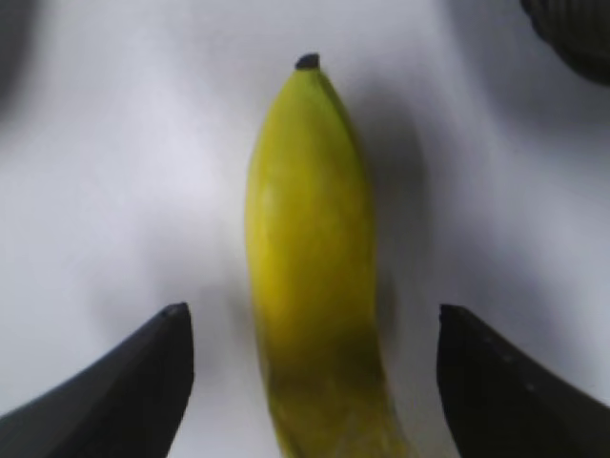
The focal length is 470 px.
Question: What's the depth to the banana at x=310, y=248?
Answer: 11.0 centimeters

Question: Q: Based on the wrist camera image, which vertical direction must the end effector shift to point directly at the banana at x=310, y=248?
Answer: up

